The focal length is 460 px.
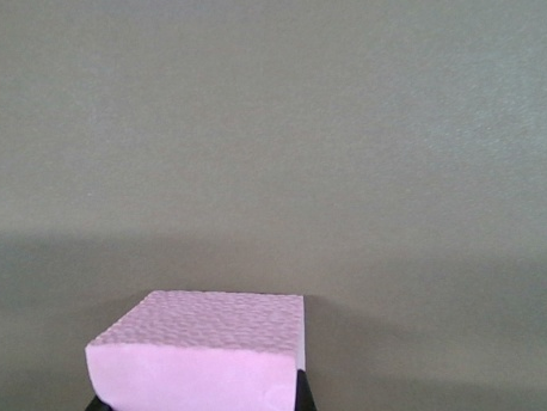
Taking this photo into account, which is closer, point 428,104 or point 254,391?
point 254,391

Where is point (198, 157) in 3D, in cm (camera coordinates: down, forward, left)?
(-1.9, 18.0, 2.9)

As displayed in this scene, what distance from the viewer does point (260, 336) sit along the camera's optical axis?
0.405 ft

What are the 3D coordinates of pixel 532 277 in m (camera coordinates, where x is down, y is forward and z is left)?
(0.026, 0.174, -0.094)

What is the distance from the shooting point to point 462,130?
17.4 cm

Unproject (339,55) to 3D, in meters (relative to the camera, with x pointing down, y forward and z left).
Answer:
(-0.055, 0.175, -0.024)

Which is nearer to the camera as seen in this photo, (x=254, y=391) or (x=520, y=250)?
(x=254, y=391)

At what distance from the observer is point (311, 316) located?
17.9cm

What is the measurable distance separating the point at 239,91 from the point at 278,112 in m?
0.017

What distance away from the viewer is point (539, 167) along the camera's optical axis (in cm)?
17.2

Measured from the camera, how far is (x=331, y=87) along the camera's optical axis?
17.7 centimetres

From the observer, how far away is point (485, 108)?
173mm

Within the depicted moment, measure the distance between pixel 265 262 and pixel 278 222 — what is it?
16 mm

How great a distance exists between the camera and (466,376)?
177mm

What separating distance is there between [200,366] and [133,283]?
82 mm

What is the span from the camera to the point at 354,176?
0.177 meters

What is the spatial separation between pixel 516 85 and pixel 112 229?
0.527 ft

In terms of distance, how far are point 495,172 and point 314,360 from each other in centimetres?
9.7

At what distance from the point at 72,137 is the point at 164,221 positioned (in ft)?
0.167

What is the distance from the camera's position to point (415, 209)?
17.6 centimetres

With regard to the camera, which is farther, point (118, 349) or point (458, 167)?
point (458, 167)
